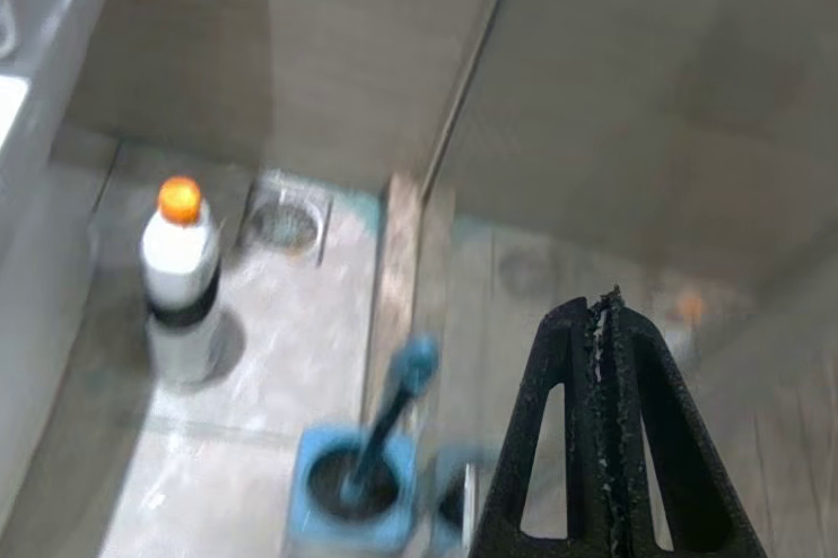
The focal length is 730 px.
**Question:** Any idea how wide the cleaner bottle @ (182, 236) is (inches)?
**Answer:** 2.5 inches.

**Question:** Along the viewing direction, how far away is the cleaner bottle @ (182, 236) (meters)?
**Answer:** 0.597 meters.

